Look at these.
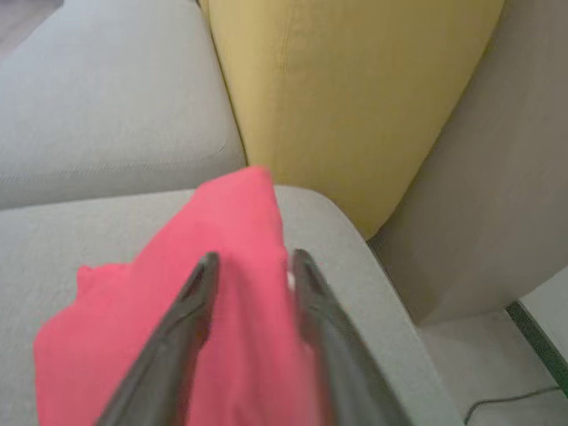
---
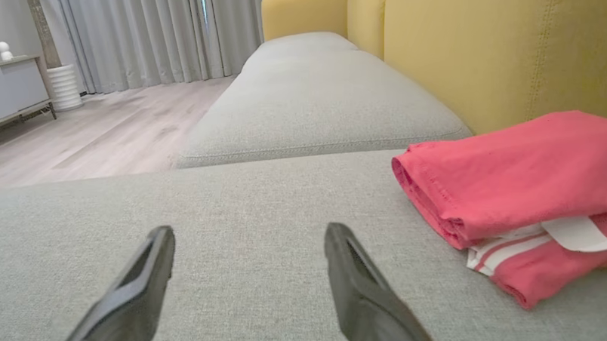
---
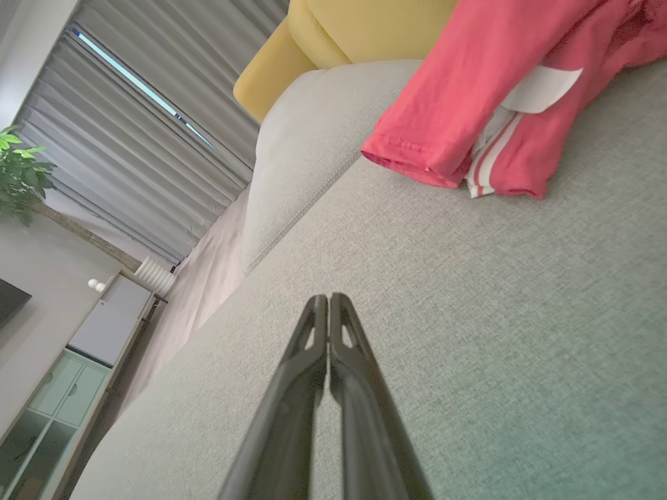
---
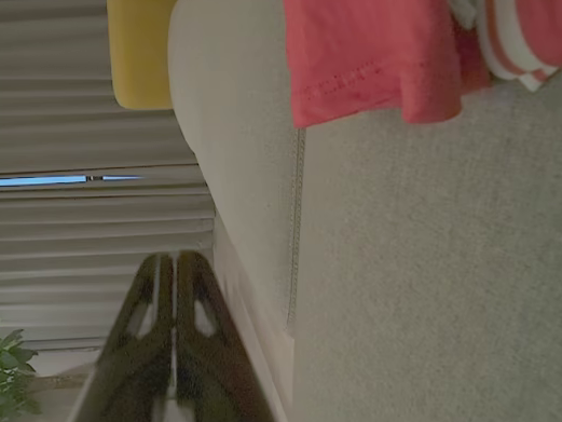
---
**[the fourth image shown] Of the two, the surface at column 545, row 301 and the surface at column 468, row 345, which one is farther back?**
The surface at column 468, row 345.

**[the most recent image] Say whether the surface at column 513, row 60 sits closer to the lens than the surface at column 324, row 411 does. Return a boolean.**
True

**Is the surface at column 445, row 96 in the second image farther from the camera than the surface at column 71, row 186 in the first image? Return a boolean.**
True

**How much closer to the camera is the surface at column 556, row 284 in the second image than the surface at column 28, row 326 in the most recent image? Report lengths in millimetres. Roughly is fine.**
3722 mm.

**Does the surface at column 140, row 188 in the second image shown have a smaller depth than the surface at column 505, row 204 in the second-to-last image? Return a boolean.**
False

